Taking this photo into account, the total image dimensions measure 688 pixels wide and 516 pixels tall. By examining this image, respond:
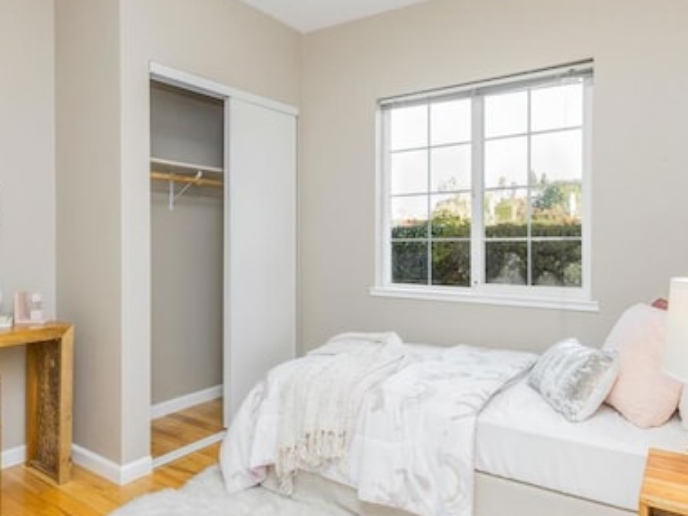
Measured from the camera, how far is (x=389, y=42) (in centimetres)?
352

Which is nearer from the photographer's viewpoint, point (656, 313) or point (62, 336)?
point (656, 313)

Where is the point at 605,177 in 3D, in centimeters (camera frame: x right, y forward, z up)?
(138, 290, 43)

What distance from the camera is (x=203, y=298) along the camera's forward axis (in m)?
3.94

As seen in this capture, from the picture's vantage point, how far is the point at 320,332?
12.6 feet

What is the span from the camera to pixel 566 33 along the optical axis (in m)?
2.98

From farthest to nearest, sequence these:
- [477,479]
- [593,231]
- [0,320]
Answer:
[593,231]
[0,320]
[477,479]

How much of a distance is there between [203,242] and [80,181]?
3.97ft

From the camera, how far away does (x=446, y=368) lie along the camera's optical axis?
260 centimetres

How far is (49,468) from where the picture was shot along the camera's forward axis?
2.67m

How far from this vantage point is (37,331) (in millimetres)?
2454

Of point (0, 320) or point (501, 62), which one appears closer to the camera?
point (0, 320)

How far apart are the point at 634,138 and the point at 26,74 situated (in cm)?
329

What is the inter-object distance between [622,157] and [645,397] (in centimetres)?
141

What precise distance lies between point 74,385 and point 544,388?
2411 millimetres

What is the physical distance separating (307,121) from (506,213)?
1.57 meters

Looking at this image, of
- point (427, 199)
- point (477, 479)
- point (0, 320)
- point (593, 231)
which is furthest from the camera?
point (427, 199)

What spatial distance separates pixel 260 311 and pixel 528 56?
7.35ft

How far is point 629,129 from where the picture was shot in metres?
2.84

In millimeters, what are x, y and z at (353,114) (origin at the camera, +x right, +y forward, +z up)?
(52, 3670, 1003)

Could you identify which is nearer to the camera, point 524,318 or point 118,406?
point 118,406

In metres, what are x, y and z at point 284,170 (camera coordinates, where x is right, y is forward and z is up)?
(-0.43, 3.70, 0.62)

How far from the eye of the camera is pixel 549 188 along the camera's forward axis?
3125mm
